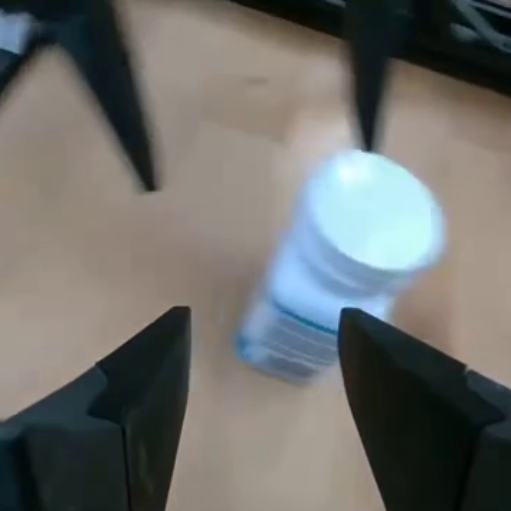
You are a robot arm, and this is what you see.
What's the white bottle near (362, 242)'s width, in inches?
1.4 in, roughly.
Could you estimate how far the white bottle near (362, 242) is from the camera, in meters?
About 0.125 m.
